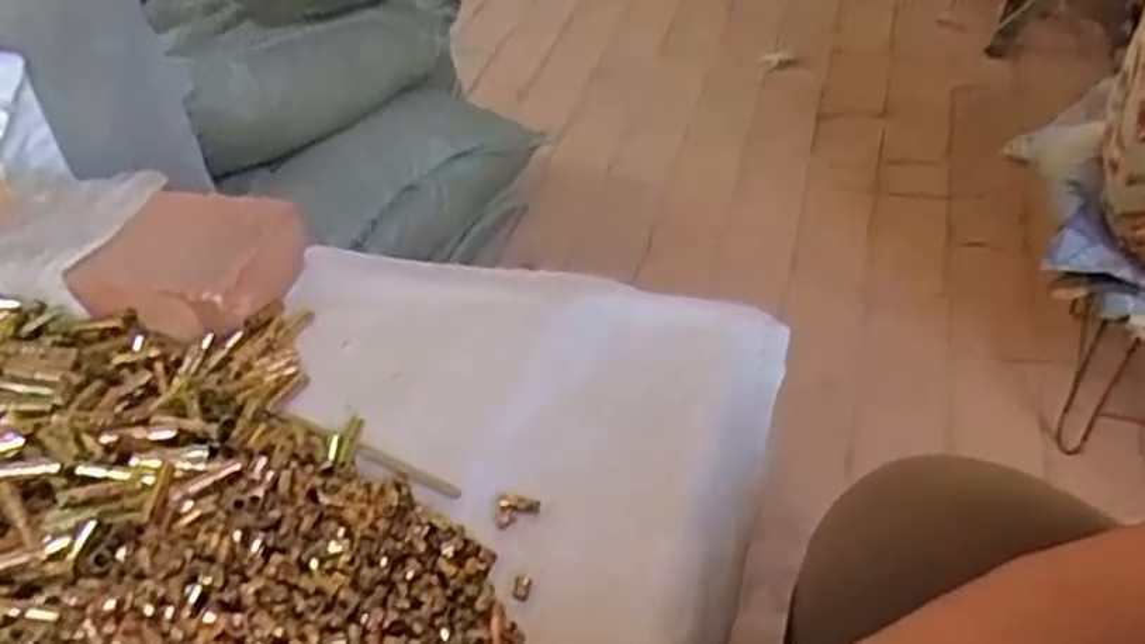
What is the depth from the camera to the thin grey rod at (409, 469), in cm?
57.0
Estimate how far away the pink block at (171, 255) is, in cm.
70.0
